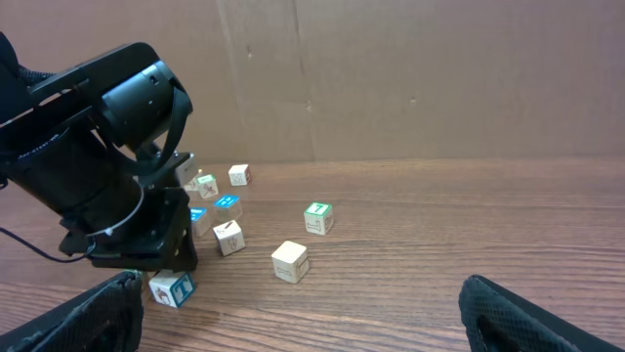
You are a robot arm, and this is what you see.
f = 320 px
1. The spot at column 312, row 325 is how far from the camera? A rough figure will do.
30 cm
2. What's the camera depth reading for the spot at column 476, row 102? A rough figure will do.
53 cm
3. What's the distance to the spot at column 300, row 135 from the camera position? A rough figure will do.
64 cm
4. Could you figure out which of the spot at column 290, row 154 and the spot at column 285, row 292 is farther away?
The spot at column 290, row 154
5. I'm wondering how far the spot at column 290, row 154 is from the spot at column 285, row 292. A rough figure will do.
36 cm
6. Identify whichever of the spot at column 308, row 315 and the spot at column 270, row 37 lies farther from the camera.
The spot at column 270, row 37
